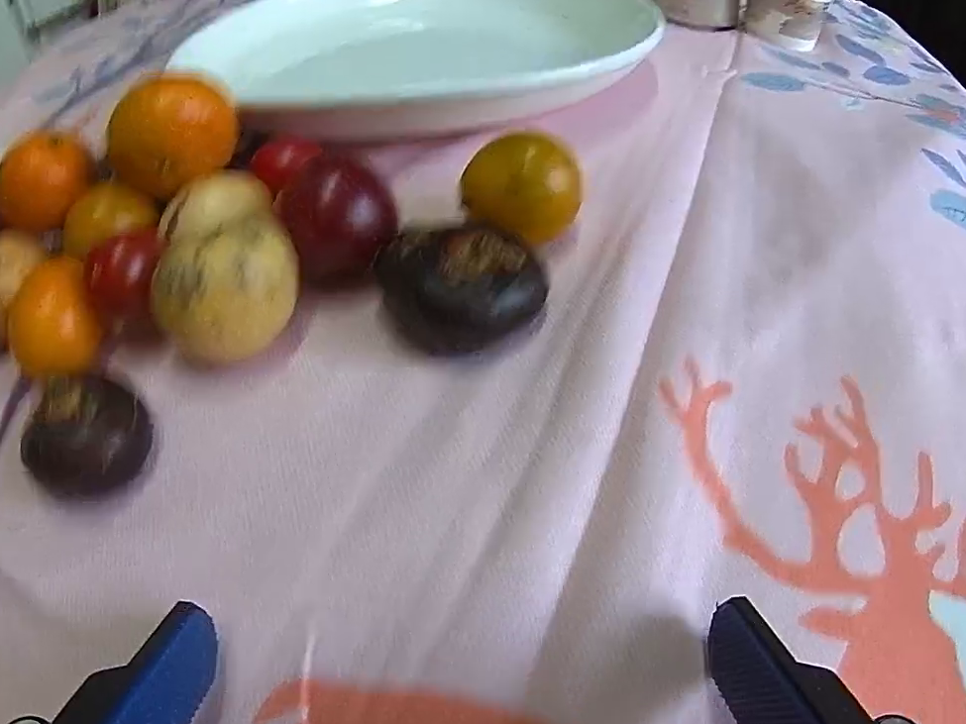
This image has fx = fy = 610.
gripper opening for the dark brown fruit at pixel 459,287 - 4.3 centimetres.
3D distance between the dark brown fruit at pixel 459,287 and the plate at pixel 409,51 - 22.3 centimetres.
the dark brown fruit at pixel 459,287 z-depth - 15.3 centimetres.
